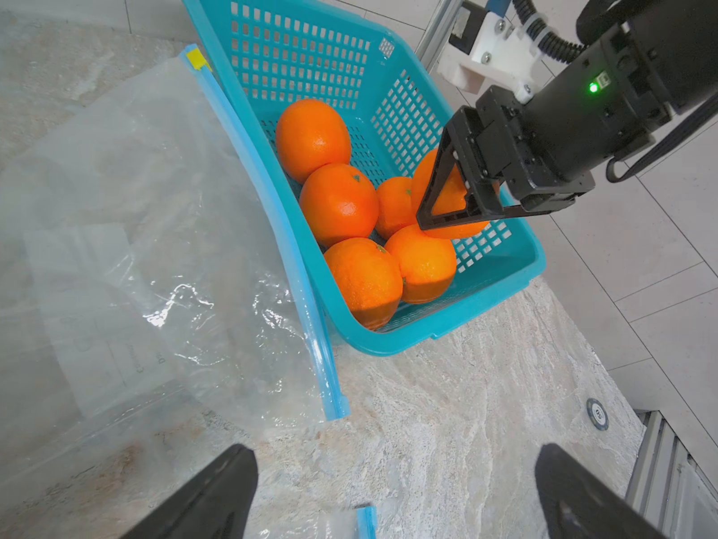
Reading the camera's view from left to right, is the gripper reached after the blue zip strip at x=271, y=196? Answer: yes
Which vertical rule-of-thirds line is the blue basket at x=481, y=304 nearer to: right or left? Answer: right
